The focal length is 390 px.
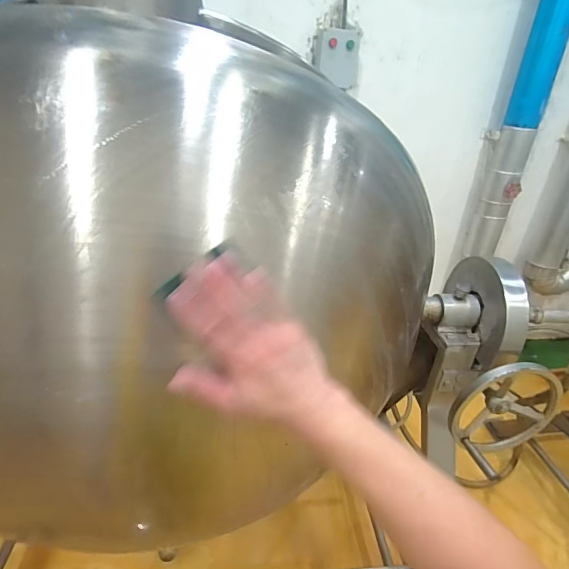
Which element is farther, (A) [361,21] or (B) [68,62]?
(A) [361,21]

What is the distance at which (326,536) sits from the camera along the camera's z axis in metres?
1.549

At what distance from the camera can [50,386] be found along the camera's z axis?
54.2 cm

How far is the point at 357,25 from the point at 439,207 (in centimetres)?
88.4

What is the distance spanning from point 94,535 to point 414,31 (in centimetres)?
181.8

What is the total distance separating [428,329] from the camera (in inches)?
35.97

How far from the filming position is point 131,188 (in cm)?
65.0

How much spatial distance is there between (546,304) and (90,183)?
8.379 feet

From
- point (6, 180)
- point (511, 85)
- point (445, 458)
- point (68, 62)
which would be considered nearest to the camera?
point (6, 180)

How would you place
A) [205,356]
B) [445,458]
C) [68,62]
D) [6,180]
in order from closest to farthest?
[205,356] < [6,180] < [68,62] < [445,458]

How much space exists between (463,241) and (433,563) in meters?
1.846

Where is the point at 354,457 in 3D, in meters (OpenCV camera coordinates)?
(0.063, 0.156, 0.346)

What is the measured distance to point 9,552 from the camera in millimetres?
1283

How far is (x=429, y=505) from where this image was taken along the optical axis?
1.067 feet

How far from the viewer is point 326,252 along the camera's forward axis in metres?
0.633

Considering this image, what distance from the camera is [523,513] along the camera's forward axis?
62.88 inches

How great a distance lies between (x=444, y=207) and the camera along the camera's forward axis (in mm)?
1879

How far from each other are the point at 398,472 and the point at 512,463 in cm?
178.5

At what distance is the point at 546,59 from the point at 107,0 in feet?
5.290

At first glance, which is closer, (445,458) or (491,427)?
(445,458)

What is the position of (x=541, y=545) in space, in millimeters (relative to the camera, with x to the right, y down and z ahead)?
(1003, 1018, 1502)

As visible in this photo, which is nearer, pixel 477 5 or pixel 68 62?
pixel 68 62

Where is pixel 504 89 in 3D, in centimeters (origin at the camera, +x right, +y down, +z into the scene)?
(89.7, -79.7, 157.1)
